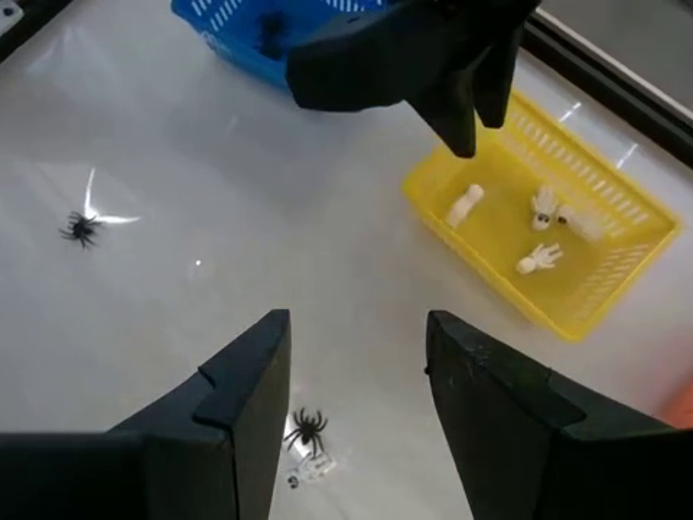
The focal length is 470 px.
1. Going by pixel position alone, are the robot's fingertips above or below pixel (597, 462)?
Above
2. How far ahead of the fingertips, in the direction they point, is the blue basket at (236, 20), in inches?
14.8 inches
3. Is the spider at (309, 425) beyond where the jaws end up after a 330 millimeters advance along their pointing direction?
No
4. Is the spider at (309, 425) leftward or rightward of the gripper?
Left
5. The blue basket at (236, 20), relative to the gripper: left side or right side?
Left
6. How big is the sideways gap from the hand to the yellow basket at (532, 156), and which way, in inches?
Right: 5.8 inches
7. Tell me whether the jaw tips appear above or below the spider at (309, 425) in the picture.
Above
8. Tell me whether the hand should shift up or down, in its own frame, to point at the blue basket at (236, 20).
Up
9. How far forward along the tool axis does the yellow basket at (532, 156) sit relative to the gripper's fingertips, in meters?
0.266 meters
